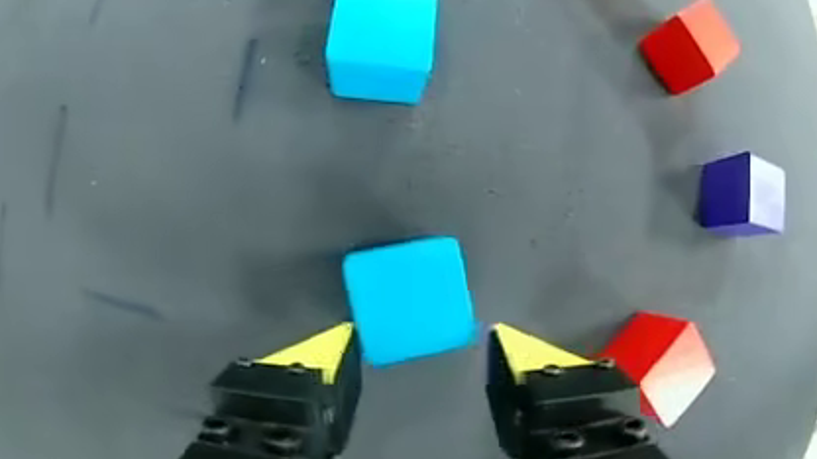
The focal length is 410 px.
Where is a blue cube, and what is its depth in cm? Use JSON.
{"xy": [409, 293], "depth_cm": 10.3}
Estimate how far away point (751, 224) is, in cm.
12.7
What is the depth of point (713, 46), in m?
0.134
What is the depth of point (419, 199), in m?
0.137
